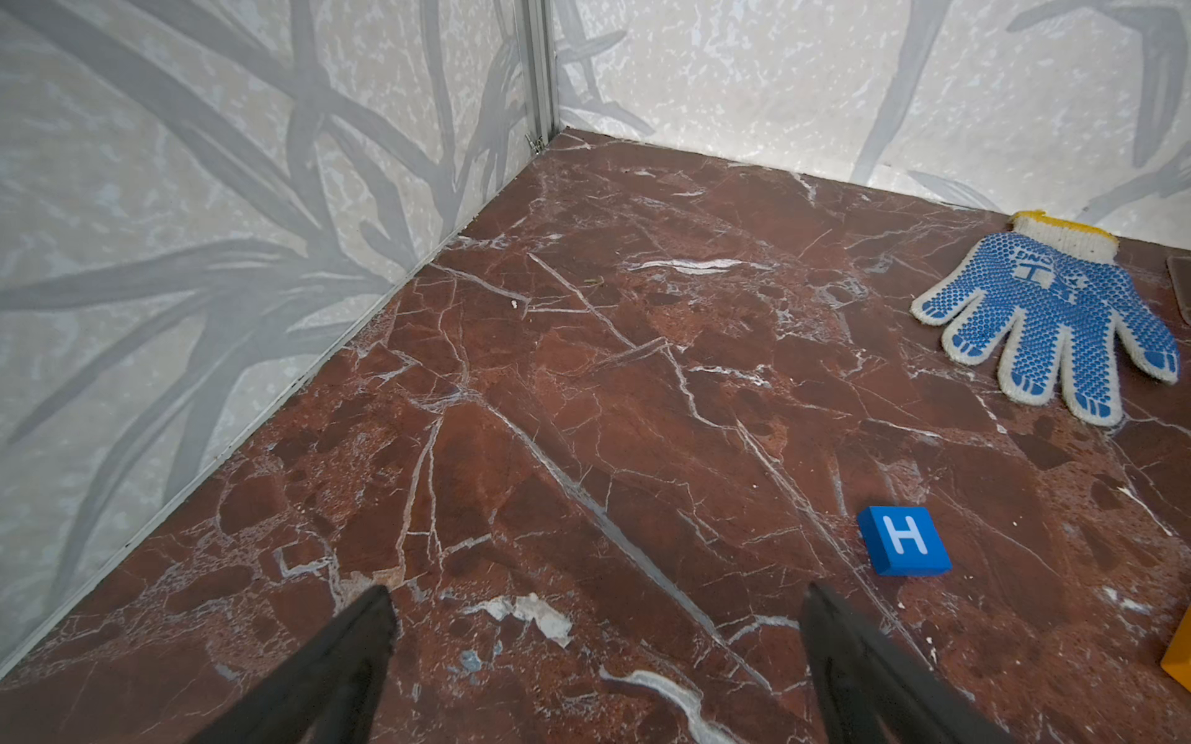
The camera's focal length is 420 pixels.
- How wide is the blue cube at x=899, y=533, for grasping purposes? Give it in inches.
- Just about 1.4 in.
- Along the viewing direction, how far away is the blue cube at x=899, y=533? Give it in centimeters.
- Maybe 21.3 cm.
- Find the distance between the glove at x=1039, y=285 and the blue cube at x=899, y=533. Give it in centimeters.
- It's about 27.1 cm.
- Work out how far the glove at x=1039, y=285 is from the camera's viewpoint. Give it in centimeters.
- It's roughly 33.1 cm from the lens.
